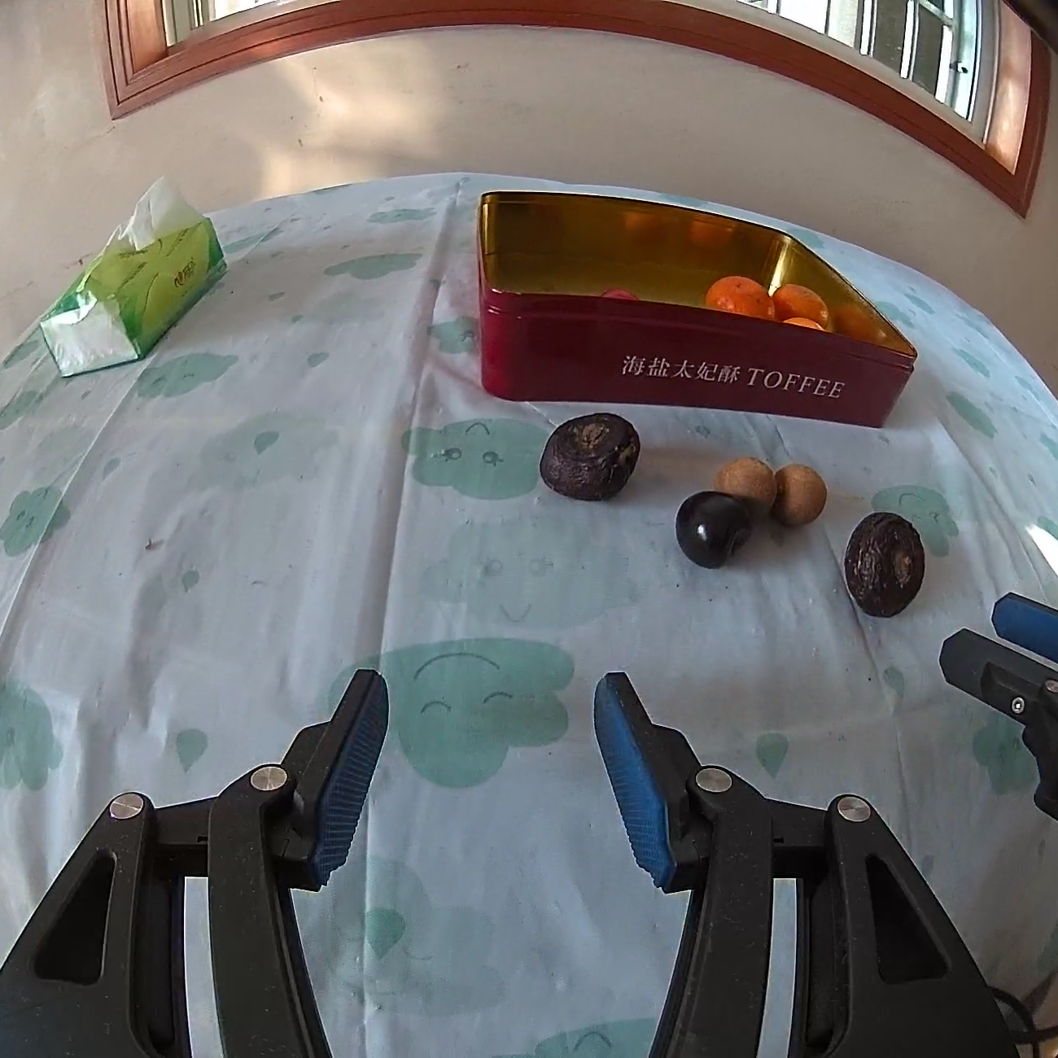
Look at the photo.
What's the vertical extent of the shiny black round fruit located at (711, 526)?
0.8 inches
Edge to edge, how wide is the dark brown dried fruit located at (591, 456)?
1.2 inches
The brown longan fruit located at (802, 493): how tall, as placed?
0.9 inches
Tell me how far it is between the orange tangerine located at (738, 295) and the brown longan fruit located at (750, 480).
5.8 inches
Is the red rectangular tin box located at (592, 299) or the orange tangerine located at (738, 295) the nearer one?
the red rectangular tin box
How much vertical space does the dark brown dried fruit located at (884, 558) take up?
1.1 inches
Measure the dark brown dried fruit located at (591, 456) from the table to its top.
0.9 inches
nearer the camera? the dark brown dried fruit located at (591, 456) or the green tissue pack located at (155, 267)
the dark brown dried fruit
